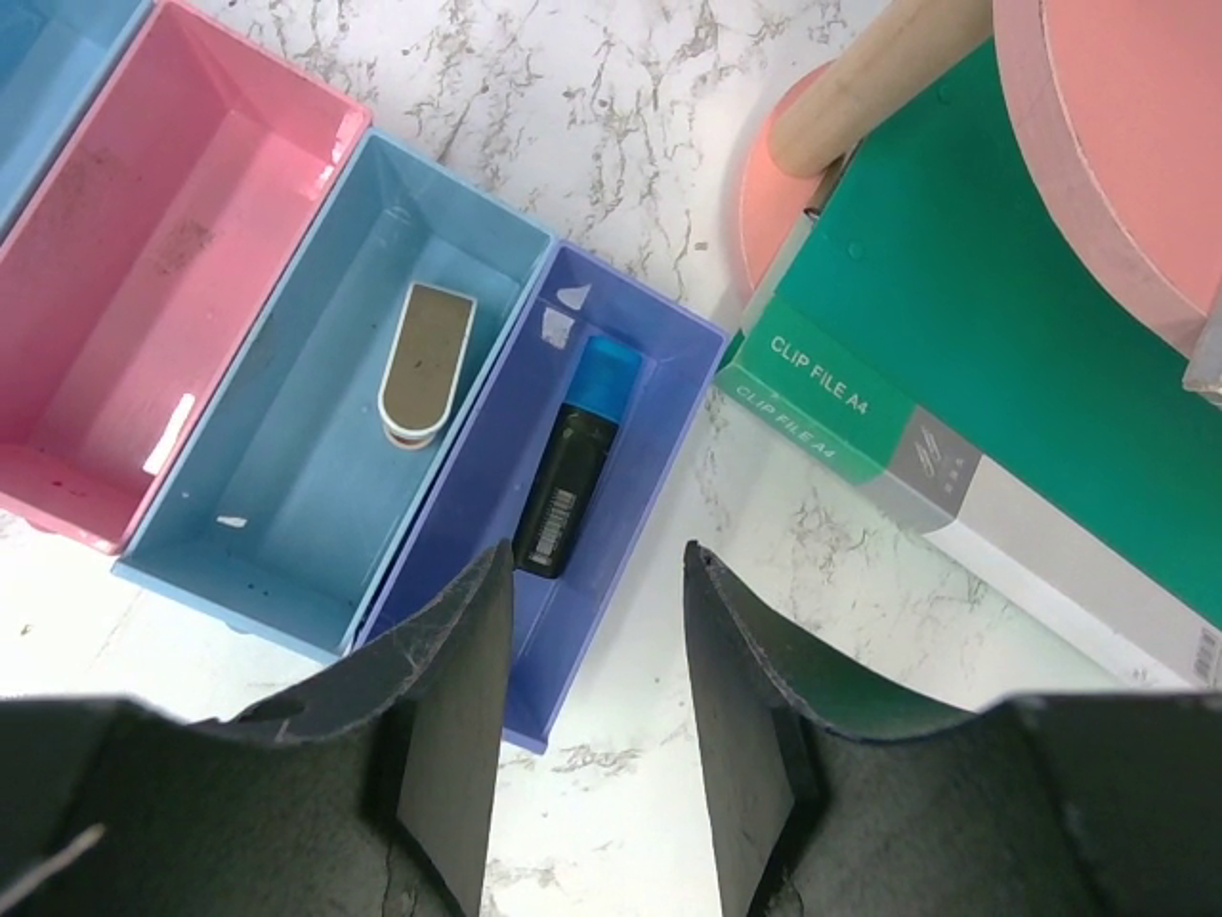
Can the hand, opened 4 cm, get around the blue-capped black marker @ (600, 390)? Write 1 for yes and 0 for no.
1
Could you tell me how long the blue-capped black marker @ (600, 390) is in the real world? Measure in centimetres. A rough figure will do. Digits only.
11
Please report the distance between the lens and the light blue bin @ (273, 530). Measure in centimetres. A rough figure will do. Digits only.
31
